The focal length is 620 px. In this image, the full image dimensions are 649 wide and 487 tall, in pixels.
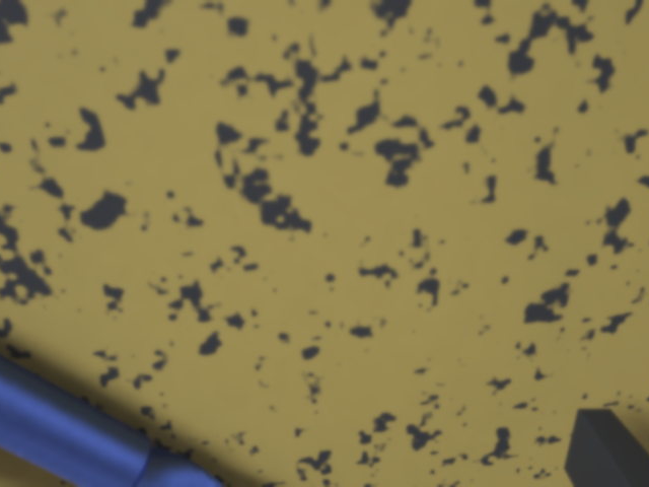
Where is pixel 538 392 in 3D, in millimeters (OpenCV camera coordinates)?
(37, 26, 108)

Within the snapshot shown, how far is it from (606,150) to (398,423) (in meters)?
0.056

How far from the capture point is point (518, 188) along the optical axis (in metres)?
0.091

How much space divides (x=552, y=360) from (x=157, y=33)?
8.0cm

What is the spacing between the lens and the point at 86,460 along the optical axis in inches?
3.64

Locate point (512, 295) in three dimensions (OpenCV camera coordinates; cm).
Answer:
(3.0, 0.8, 9.9)

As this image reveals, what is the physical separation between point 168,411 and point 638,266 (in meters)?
0.079

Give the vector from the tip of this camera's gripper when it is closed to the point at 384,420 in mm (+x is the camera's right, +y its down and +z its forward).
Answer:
(22, -1, 9)

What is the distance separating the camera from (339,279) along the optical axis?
9.5 cm

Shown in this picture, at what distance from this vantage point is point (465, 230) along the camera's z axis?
0.093m

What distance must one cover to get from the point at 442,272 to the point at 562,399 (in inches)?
1.40

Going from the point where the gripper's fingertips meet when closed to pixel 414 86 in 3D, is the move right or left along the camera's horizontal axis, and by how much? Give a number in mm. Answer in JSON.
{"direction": "right", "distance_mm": 23}

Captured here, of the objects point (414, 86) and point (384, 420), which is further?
point (384, 420)

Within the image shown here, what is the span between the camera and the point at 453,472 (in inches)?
4.55

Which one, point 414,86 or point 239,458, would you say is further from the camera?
point 239,458

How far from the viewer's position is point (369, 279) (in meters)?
0.095

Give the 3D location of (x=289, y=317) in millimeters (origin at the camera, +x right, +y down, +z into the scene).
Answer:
(-5, 12, 97)

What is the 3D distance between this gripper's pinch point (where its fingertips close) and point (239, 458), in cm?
1.2

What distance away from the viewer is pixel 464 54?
0.081m

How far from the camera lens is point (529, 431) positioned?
0.369 feet

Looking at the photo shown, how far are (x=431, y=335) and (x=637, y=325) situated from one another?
3.4cm

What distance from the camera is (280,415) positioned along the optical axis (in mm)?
106
